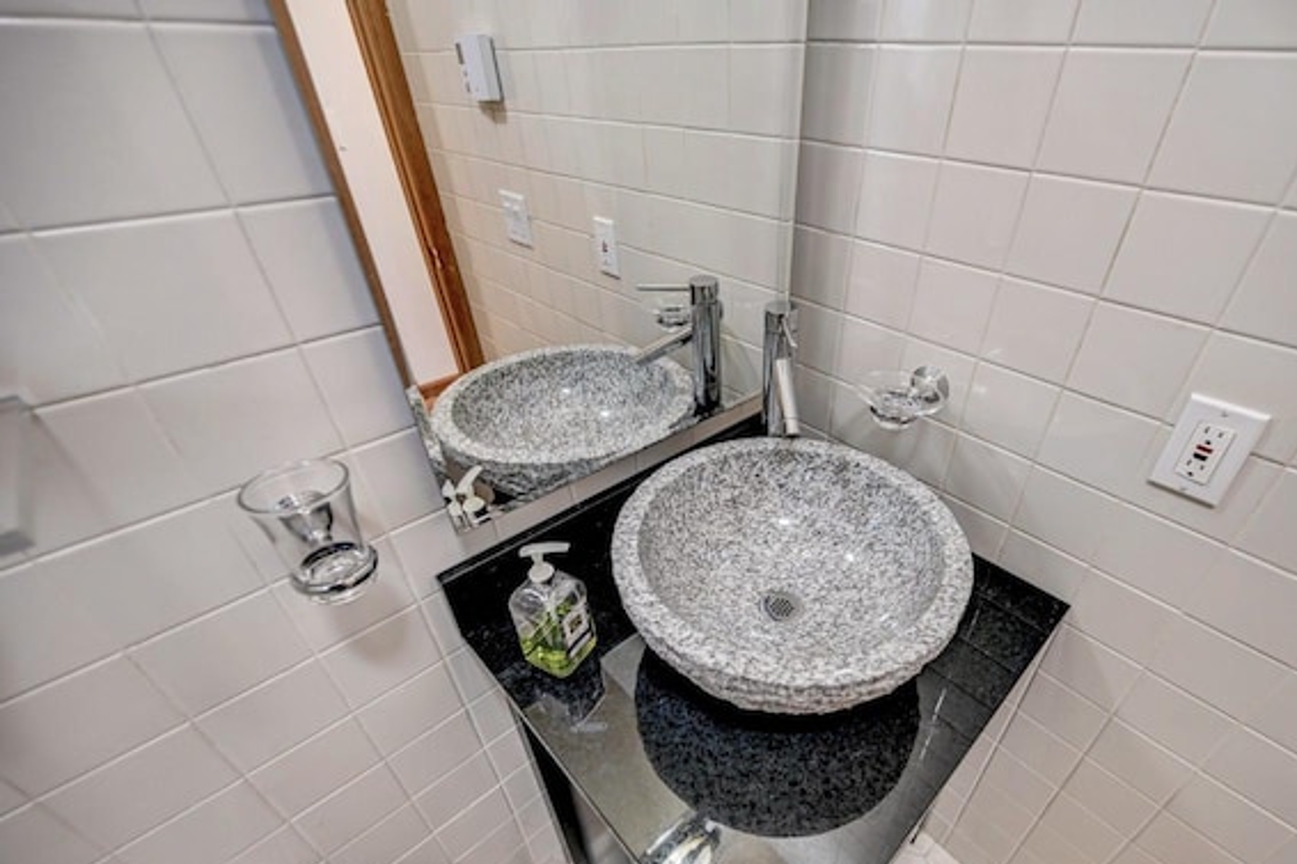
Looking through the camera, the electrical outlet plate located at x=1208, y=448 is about 60.7 centimetres away.
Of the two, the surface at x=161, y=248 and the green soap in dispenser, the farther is the green soap in dispenser.
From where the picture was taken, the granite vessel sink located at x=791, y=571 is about 81.8 centimetres away.
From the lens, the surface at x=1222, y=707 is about 69.9 centimetres away.
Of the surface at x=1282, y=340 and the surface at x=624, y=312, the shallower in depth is the surface at x=1282, y=340.
